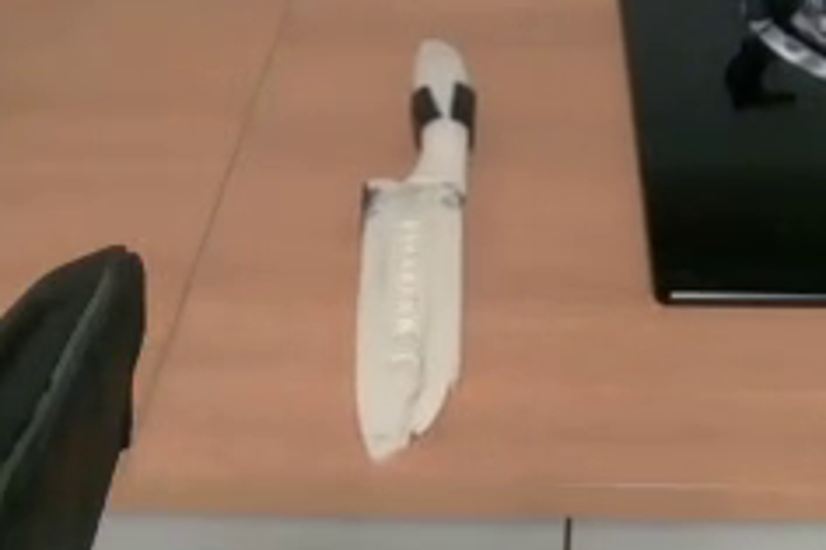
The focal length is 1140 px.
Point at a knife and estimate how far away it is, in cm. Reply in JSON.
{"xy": [414, 208], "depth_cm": 47.1}
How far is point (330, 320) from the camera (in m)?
0.446
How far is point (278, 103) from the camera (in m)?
0.561
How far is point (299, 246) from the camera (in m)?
0.478
